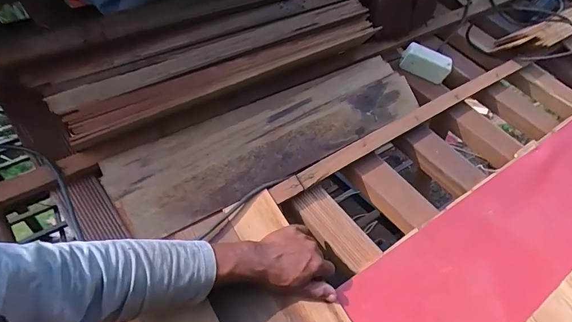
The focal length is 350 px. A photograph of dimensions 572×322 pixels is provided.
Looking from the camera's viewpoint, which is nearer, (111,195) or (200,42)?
(111,195)

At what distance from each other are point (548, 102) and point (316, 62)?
65.3cm

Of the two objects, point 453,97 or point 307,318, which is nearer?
point 307,318

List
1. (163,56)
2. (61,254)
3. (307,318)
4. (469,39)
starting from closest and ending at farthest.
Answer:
(61,254), (307,318), (163,56), (469,39)

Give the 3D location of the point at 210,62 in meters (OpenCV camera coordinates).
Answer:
(-0.129, -0.168, 0.600)

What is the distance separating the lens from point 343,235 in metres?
0.619

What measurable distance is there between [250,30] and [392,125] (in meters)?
0.331

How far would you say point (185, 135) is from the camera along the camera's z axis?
0.592 meters

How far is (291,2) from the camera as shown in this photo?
70.1 cm

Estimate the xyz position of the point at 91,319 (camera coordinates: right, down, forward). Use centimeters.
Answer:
(-19.5, 15.9, 35.8)

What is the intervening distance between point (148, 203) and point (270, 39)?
1.164 feet

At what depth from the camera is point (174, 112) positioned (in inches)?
23.44

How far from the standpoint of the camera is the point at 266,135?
613 millimetres

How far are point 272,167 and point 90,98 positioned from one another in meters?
0.296

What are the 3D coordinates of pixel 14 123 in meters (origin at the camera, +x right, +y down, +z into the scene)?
(-0.422, -0.058, 0.552)

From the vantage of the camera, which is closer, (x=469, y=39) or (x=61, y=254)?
(x=61, y=254)

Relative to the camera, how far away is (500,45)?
87.8 centimetres

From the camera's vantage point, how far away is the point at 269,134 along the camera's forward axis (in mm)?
614

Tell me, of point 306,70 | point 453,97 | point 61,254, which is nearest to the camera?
point 61,254

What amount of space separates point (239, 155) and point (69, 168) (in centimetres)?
26.1

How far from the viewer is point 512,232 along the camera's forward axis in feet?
2.142

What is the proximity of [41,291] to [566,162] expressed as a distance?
927 millimetres

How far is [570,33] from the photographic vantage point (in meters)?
0.871
